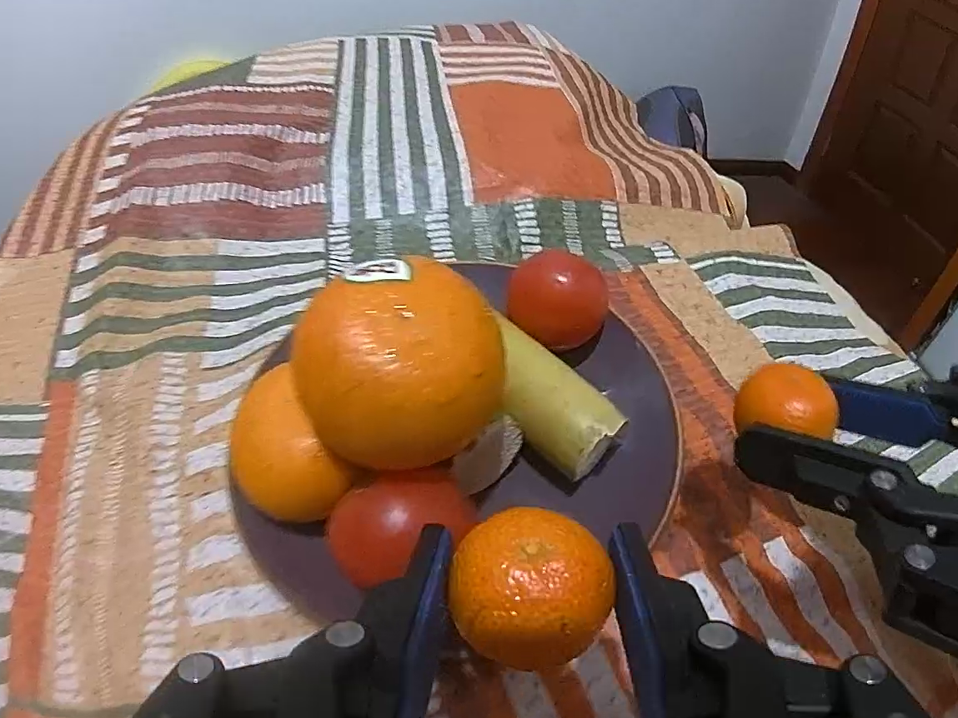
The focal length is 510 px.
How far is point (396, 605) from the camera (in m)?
0.08
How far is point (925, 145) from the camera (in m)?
1.22
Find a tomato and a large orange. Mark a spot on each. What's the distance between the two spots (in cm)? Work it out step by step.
Tomato: pixel (558, 293), depth ≈ 21.5 cm
Large orange: pixel (396, 350), depth ≈ 13.1 cm
Offset across the image ≈ 5.7 cm
Depth offset = 21.5 - 13.1 = 8.4 cm
Distance = √(offset across the image² + depth offset²) = √(5.7² + 8.4²) = 10.2 cm
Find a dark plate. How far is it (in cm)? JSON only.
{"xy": [632, 486], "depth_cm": 19.9}
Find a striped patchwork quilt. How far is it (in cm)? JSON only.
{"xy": [104, 361], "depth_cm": 21.6}
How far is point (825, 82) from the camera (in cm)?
147.1
